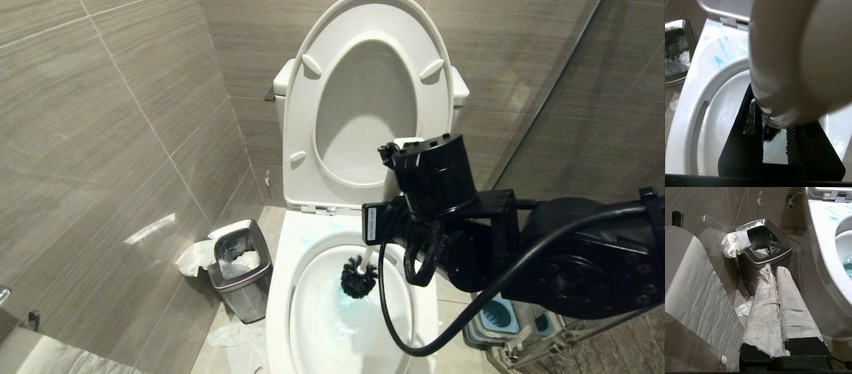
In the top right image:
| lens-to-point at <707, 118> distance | 16.8 in. |
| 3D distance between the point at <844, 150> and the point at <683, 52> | 24.1 in. |
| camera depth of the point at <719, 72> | 15.2 in. |
